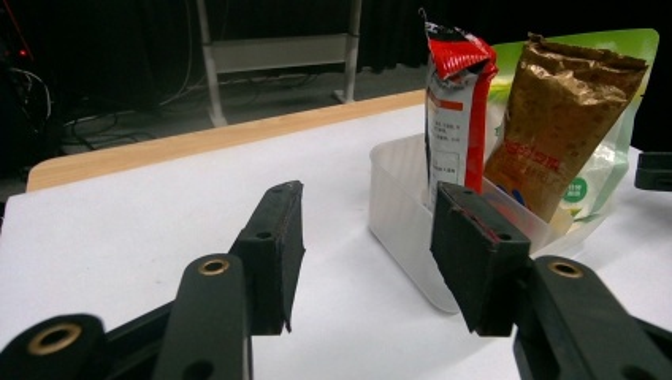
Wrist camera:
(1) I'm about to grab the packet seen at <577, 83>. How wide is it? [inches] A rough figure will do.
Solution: About 3 in.
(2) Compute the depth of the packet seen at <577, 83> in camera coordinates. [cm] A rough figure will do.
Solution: It's about 26 cm away.
